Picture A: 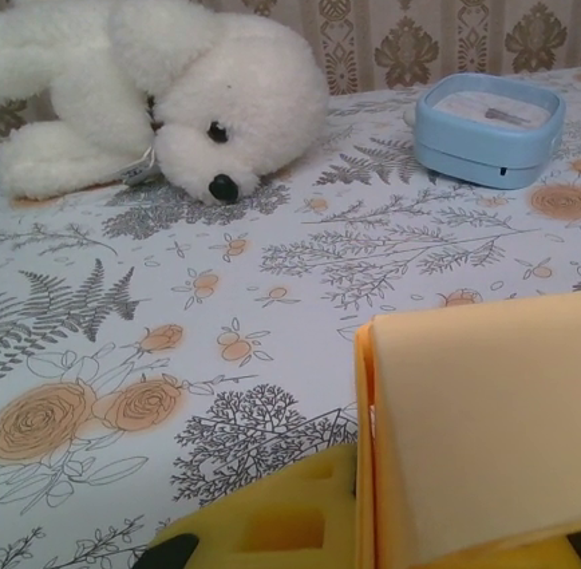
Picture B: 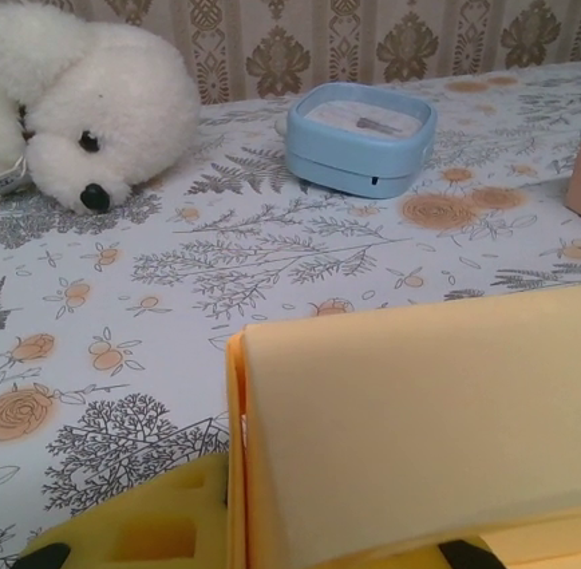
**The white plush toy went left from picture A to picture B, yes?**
Yes

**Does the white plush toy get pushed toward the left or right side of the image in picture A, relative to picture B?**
Right

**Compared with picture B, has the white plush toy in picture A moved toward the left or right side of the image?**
Right

